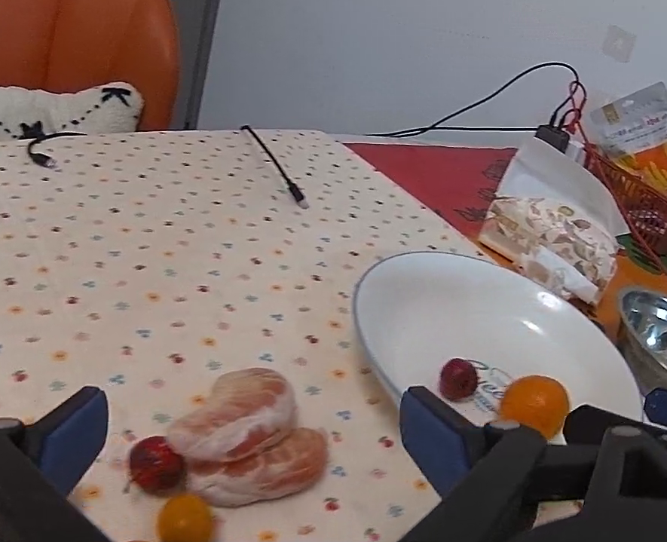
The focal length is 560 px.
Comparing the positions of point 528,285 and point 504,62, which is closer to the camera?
point 528,285

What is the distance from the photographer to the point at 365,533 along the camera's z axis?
244mm

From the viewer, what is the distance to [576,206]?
0.516 meters

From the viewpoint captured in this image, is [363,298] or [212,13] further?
[212,13]

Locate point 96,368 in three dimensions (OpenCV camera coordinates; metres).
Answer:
(-0.127, 0.053, 0.281)

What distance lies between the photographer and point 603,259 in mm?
490

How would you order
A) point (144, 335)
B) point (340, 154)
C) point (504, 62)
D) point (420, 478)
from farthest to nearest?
point (504, 62), point (340, 154), point (144, 335), point (420, 478)

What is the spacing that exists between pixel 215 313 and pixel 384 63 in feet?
3.439

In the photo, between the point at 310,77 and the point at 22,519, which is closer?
the point at 22,519

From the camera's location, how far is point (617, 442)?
9.2 centimetres

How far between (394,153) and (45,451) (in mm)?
688

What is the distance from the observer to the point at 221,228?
0.439m

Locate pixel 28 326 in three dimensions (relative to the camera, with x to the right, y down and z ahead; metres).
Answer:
(-0.174, 0.033, 0.288)

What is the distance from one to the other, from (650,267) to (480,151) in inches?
13.20

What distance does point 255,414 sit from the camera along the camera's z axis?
24.5 cm

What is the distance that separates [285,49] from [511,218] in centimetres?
117.3

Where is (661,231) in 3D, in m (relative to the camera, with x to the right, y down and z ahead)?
(0.477, -0.055, 0.710)

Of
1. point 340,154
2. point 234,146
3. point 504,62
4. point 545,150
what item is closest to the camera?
point 545,150

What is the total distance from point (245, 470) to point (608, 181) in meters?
0.747

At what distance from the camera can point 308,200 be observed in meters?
0.528

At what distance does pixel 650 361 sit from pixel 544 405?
0.481ft

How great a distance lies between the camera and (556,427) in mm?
291

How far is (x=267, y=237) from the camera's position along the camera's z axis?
0.449m
